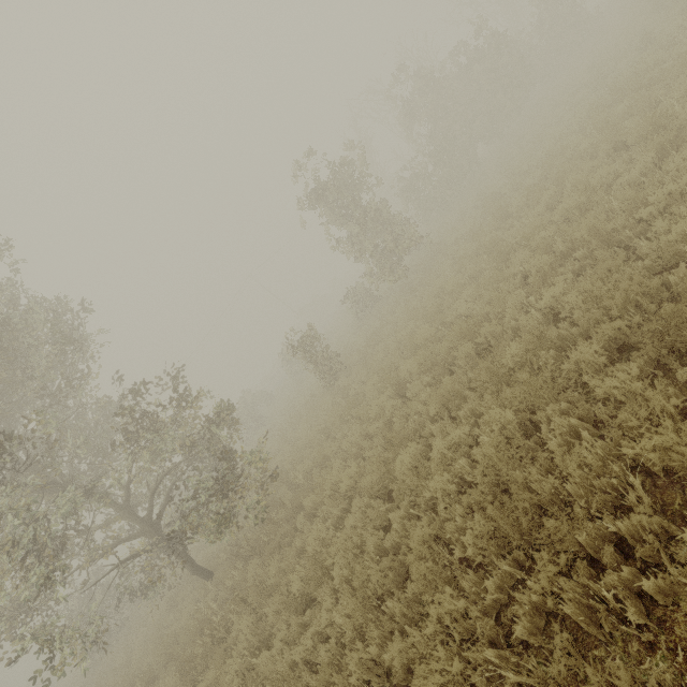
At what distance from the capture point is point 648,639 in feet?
8.58

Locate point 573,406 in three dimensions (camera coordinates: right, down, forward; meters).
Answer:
(2.98, 0.81, 4.44)

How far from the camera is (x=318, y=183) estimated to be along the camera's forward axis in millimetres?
14633

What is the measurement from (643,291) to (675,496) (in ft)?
9.31

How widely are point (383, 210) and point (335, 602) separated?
13.8 m

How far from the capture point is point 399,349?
36.2ft

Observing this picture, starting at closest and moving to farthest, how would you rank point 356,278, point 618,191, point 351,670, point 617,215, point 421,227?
point 351,670 < point 617,215 < point 618,191 < point 421,227 < point 356,278

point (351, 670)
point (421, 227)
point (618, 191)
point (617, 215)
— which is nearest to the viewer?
point (351, 670)

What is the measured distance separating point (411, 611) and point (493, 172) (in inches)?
771

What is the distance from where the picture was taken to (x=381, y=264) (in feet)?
51.8

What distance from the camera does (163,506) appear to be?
11008 millimetres

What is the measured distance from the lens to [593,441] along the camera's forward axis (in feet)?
11.7

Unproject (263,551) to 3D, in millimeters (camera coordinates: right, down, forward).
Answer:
(-2141, 5560, 9195)

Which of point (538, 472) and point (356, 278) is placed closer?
point (538, 472)

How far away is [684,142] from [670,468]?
673cm

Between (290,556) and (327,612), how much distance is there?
2.64m

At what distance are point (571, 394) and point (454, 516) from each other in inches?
89.2

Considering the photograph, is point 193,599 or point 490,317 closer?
point 490,317

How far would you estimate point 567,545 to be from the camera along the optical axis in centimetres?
328

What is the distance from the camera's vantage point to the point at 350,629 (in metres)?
4.80

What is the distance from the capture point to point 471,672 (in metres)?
3.11

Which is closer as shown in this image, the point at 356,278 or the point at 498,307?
the point at 498,307

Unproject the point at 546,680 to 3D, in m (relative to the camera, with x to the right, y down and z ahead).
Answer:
(1.75, 2.90, 2.96)
